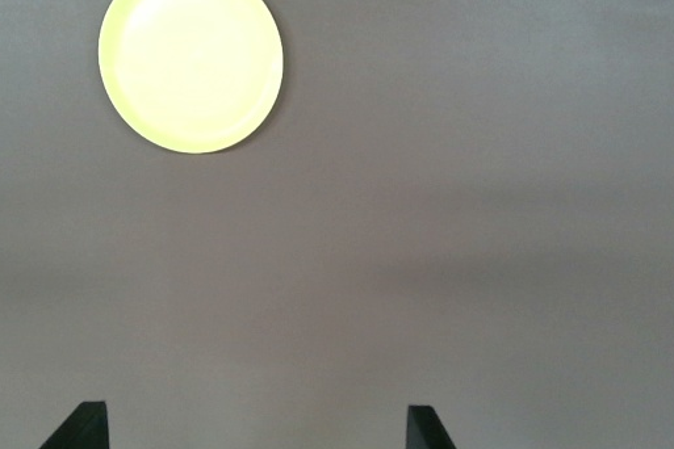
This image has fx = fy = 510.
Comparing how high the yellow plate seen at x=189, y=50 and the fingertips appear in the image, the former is higher.
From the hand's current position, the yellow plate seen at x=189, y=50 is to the left.
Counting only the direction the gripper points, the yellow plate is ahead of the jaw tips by 38.4 cm.
